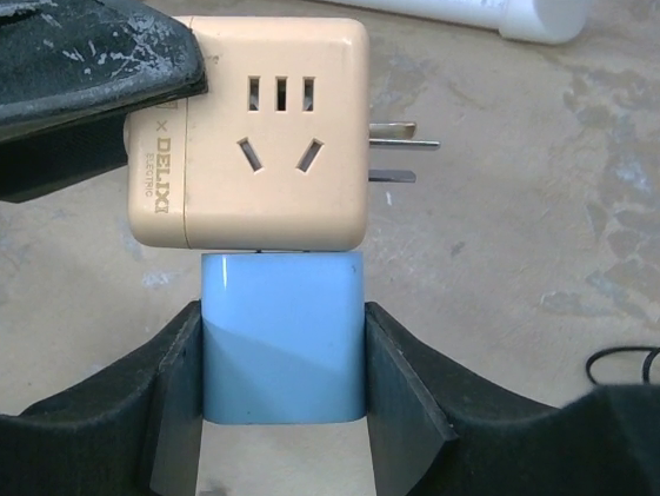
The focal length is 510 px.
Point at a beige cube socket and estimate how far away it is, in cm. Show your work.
Location: (251, 152)
Edges: (127, 132), (368, 135)
Size in pixels = √((368 − 127)² + (135 − 132)²) = 241 px
Real size ≈ 5.5 cm
Distance = focal length × real size ÷ size in pixels = 510 × 5.5 ÷ 241 = 11.6 cm
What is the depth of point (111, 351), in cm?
32.4
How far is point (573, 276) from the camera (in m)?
0.275
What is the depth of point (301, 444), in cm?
27.2
